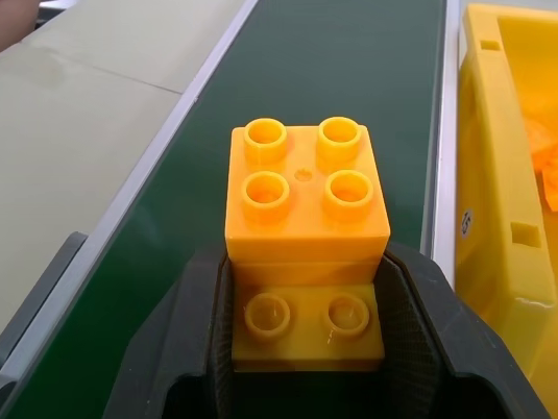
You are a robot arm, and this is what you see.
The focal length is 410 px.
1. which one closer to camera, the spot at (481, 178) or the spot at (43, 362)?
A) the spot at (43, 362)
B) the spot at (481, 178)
A) the spot at (43, 362)
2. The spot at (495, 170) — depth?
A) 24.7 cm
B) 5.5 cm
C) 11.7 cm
C) 11.7 cm
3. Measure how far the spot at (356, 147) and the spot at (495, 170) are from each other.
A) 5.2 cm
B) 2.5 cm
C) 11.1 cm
A) 5.2 cm
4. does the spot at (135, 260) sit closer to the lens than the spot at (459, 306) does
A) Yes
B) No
B) No
